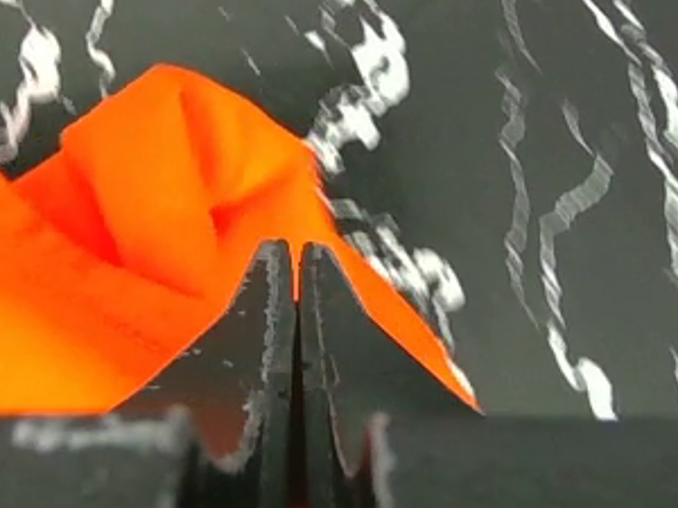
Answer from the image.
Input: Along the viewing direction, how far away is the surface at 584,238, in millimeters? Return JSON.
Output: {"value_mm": 297}
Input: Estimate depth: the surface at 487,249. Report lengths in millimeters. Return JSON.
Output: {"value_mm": 288}
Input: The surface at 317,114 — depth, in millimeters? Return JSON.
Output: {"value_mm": 276}
